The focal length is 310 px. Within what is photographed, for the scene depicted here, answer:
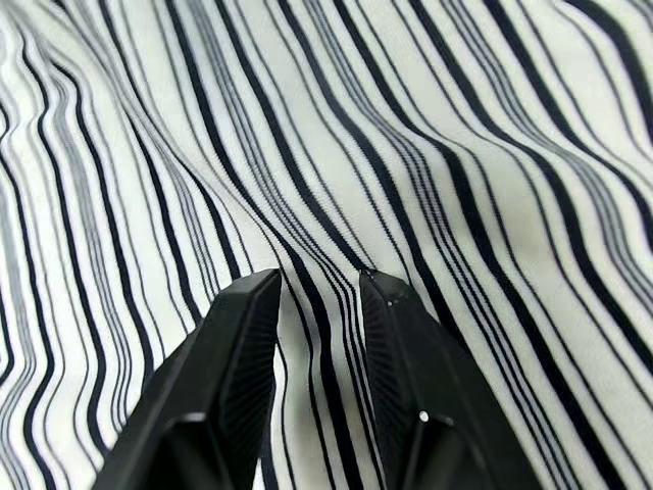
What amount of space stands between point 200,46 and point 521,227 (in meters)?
0.126

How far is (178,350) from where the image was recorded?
2.44 inches

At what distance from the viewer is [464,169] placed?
0.095 m

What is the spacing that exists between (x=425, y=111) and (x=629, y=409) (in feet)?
0.331

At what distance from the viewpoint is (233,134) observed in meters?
0.113

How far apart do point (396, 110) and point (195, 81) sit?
0.074m

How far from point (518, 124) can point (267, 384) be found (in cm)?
10.6

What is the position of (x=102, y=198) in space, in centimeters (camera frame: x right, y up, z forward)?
(-9.4, 2.6, 12.9)

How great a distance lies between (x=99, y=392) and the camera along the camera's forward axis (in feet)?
0.400

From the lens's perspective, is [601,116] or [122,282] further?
[122,282]

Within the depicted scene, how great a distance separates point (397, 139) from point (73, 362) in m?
0.151

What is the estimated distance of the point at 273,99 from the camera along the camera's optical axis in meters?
0.109

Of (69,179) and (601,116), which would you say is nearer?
(601,116)

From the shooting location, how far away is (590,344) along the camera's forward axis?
0.084m

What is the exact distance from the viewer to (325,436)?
100 mm

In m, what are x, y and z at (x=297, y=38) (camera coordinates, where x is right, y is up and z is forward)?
(-0.011, 0.078, 0.108)

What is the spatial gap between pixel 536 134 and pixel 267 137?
0.283ft

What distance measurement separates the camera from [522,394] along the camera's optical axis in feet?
0.275

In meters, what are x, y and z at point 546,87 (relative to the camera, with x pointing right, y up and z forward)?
(0.066, 0.053, 0.093)

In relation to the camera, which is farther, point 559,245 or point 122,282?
point 122,282

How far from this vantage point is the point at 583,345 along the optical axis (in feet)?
0.275
